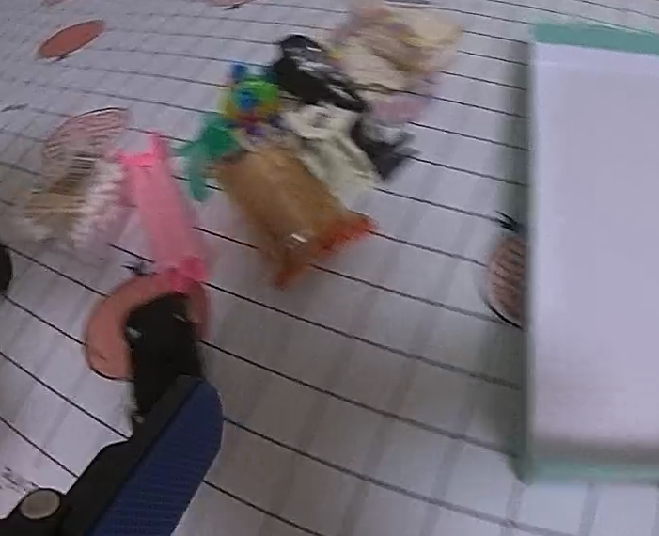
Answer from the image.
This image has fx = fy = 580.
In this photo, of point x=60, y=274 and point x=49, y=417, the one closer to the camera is point x=49, y=417.
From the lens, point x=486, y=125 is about 32.9 cm away.
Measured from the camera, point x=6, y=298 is 30.3 cm away.
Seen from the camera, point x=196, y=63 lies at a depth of 41.9 cm.
